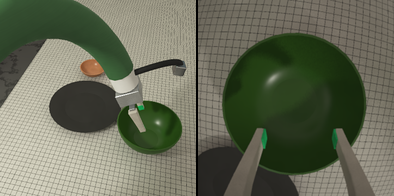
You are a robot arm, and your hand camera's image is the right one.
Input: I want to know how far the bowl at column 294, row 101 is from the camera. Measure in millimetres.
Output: 243 millimetres
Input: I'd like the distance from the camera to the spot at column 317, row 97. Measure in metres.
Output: 0.242 metres
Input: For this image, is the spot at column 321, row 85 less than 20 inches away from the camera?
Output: yes
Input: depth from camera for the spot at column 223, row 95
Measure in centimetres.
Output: 17.5 centimetres
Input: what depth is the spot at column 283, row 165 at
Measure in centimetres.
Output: 20.1 centimetres
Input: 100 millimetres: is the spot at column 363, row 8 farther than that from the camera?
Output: yes
